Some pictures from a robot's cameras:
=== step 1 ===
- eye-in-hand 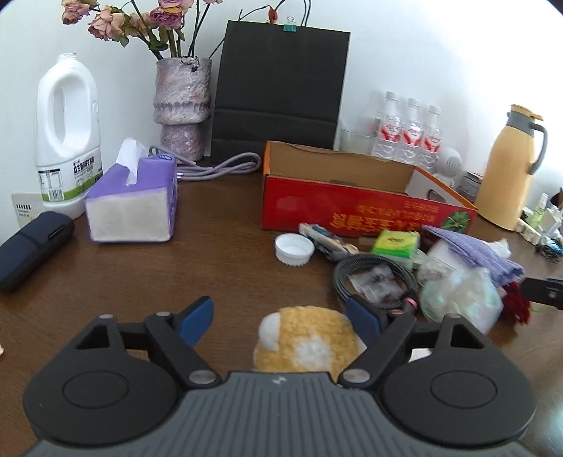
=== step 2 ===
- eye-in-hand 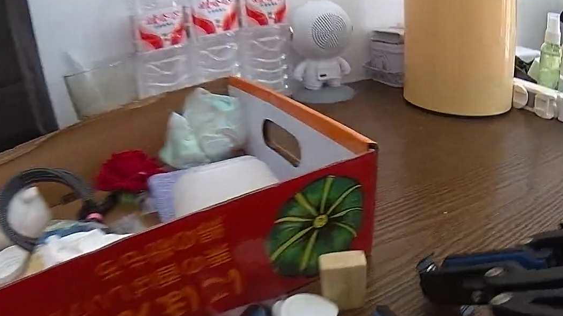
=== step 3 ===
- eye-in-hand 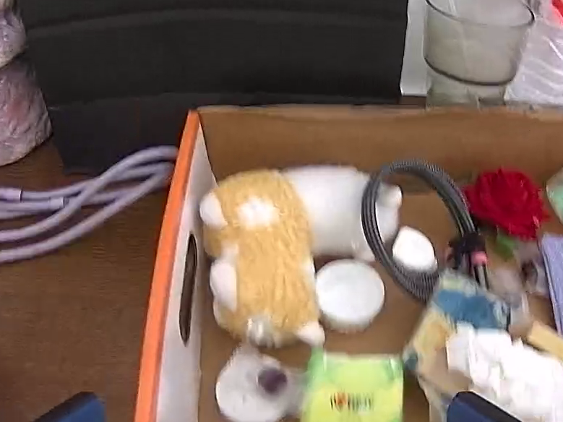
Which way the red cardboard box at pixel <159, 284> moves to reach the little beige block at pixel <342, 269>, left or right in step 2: right.
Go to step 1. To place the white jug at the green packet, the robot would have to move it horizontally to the right in the image.
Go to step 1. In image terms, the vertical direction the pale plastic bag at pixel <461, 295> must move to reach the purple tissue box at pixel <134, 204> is up.
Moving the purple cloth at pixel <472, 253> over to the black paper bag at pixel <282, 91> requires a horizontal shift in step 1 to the left.
